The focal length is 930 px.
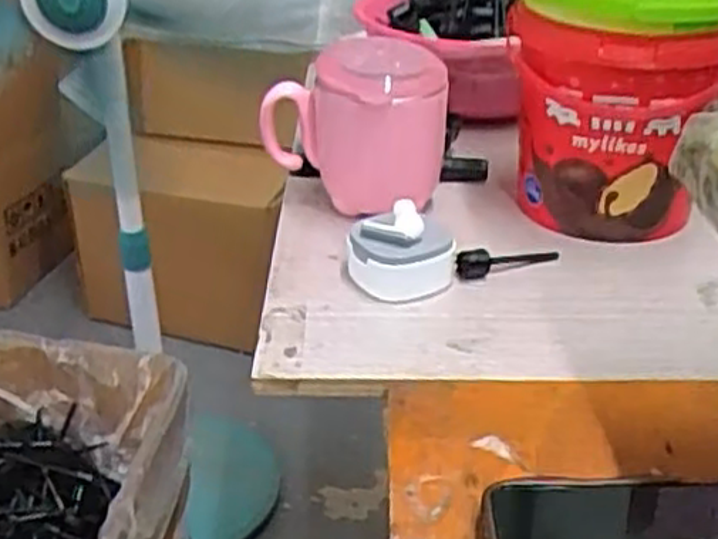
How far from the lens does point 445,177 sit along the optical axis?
62.4 centimetres

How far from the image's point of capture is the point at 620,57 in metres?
0.484

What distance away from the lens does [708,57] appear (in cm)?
48.3

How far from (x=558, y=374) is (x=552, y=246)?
0.122 meters

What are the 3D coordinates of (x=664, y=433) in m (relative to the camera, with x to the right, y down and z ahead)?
(0.130, 0.070, 0.397)

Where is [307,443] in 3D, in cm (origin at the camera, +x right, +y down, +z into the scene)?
(-8.3, 28.2, 151.9)

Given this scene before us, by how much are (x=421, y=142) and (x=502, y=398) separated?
6.95 inches

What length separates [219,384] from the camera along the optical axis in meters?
1.669

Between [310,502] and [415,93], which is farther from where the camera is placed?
[310,502]

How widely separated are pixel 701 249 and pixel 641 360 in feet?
0.425

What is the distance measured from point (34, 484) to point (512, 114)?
56.7cm

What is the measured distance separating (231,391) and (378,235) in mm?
1217

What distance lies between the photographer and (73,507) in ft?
2.880

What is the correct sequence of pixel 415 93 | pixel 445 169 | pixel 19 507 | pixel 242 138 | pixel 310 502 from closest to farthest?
pixel 415 93
pixel 445 169
pixel 19 507
pixel 310 502
pixel 242 138

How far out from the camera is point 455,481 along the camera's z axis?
1.218ft

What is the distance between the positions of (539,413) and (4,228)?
162.8 centimetres

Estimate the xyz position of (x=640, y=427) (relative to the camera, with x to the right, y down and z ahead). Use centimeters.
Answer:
(12.1, 6.8, 40.1)

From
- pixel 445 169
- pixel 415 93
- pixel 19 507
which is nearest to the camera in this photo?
pixel 415 93

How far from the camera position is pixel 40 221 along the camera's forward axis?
1825 mm

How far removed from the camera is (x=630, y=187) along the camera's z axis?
1.716 feet

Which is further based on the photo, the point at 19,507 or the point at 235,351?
the point at 235,351

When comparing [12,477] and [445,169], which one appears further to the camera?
[12,477]

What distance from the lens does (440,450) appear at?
38.8 cm
